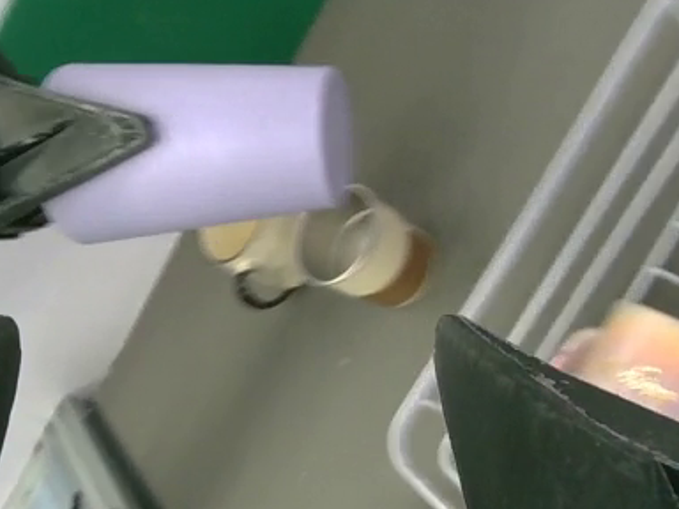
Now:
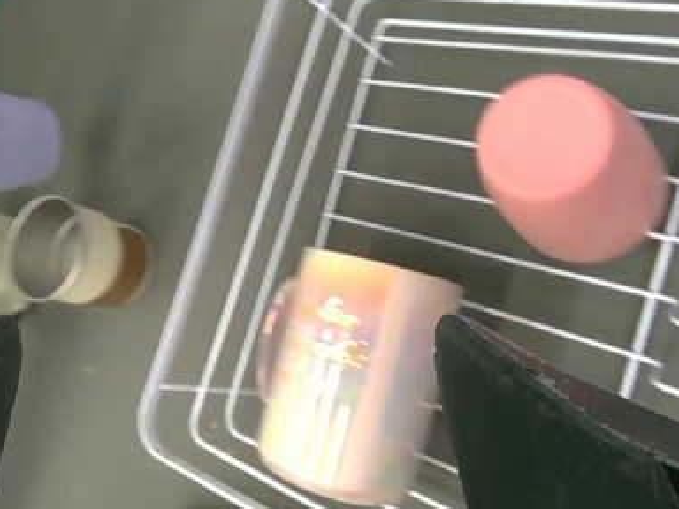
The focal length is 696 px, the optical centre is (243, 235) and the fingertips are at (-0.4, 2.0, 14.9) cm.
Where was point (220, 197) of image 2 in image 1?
[531, 227]
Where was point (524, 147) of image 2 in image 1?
out of view
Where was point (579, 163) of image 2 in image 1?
out of view
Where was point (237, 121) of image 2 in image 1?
[570, 148]
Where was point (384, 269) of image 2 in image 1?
out of view
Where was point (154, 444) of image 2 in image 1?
[403, 457]
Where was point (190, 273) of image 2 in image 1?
[479, 297]
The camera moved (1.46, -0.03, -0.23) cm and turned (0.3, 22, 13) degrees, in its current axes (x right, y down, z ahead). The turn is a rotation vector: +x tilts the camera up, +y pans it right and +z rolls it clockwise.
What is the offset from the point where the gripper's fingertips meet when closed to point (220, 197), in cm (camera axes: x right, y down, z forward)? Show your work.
Match in image 1: (531, 227)
Lens distortion: small, but there's too little parallax to triangulate reliably
Estimated depth ≈ 38.6 cm
Right of the camera = (x - centre x) · depth / focal length = (220 - 243) · 38.6 / 696 = -1.3 cm
Down from the camera = (y - centre y) · depth / focal length = (197 - 235) · 38.6 / 696 = -2.1 cm
From the fingertips = (right, down, depth) - fingertips = (-1.3, -2.1, 38.6) - (-0.4, 2.0, 14.9) = (-0.9, -4.1, 23.7) cm
If I closed now, would that point be between the fingertips? no
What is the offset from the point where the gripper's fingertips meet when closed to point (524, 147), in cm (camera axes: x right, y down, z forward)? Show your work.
Match in image 1: out of view, so can't triangulate
Estimated depth ≈ 28.1 cm
Right of the camera = (x - centre x) · depth / focal length = (524 - 243) · 28.1 / 696 = 11.3 cm
Down from the camera = (y - centre y) · depth / focal length = (147 - 235) · 28.1 / 696 = -3.6 cm
From the fingertips = (right, down, depth) - fingertips = (11.3, -3.6, 28.1) - (-0.4, 2.0, 14.9) = (11.7, -5.6, 13.2) cm
If I closed now, would that point be between the fingertips? no
